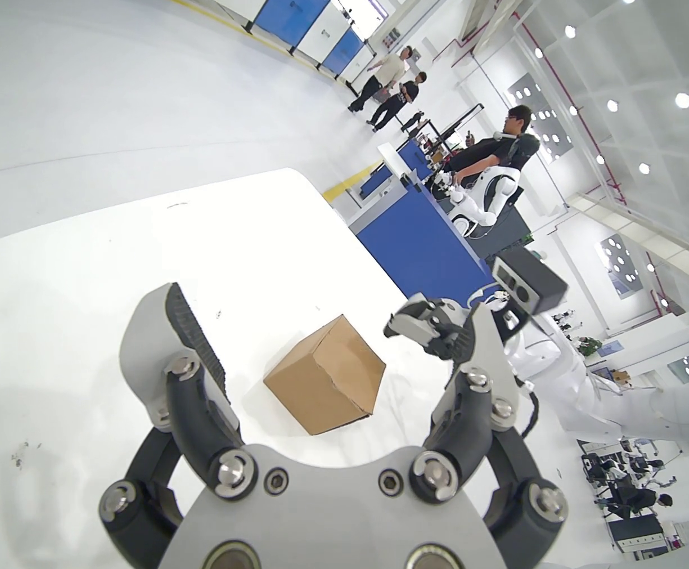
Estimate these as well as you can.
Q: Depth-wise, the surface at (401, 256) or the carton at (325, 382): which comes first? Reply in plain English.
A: The carton at (325, 382) is the nearer one.
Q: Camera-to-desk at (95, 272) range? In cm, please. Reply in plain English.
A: Around 20.9cm.
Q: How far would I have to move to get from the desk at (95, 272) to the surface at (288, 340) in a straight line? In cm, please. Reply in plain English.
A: About 20.2cm.
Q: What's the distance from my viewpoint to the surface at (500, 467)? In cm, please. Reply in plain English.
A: It's roughly 7.3cm from the lens.
